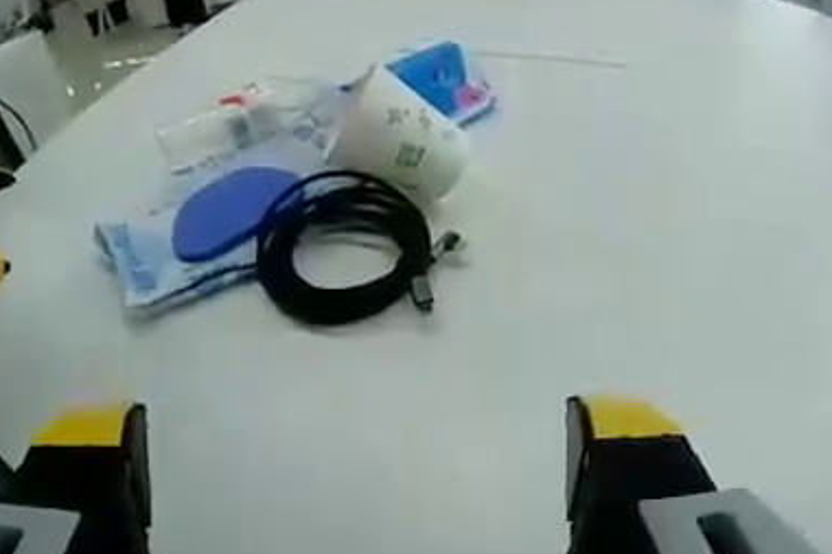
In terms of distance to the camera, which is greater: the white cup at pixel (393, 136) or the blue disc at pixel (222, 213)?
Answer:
the blue disc
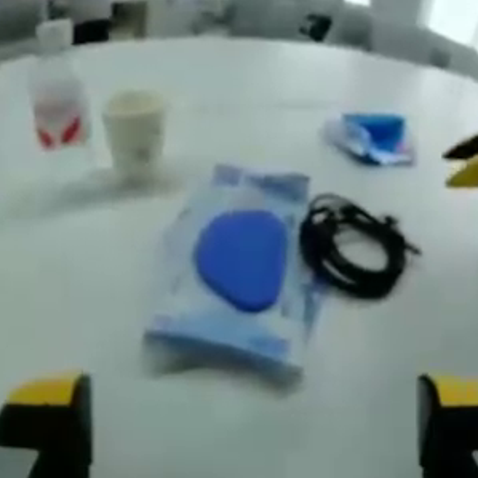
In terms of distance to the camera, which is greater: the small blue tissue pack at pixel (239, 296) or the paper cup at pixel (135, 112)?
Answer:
the paper cup
